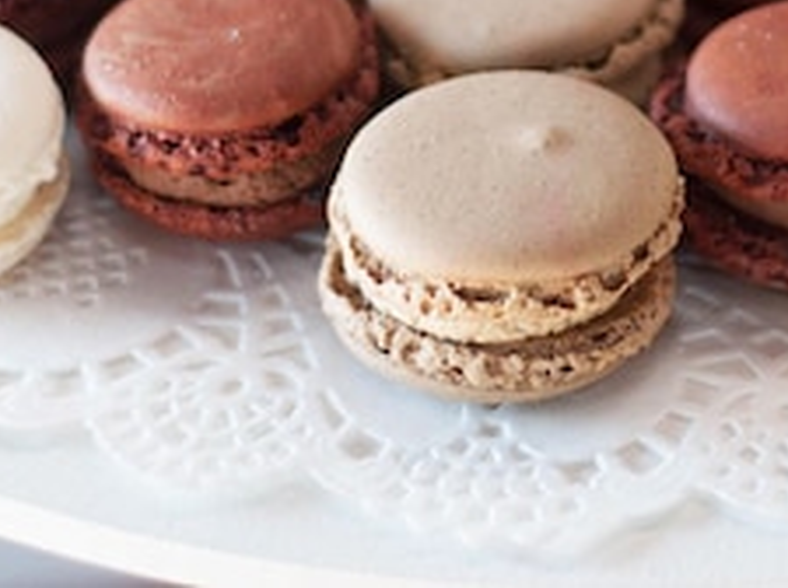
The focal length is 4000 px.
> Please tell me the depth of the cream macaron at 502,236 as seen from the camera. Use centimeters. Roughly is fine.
It's about 50 cm away.
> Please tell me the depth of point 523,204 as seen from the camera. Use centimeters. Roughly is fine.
It's about 50 cm away.
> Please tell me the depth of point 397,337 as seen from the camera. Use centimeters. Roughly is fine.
It's about 50 cm away.
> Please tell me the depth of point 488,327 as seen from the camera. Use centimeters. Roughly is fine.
It's about 50 cm away.
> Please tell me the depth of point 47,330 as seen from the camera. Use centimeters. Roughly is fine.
It's about 51 cm away.
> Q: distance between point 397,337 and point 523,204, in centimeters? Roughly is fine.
The distance is about 2 cm.
